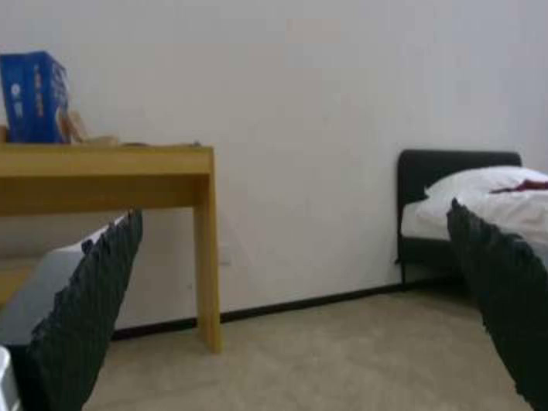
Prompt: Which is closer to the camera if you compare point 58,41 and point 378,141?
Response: Point 58,41

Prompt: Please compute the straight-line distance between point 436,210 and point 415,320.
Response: 0.71 meters

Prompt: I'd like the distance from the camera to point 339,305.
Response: 2.57 meters

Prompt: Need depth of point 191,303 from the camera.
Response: 2.24 meters

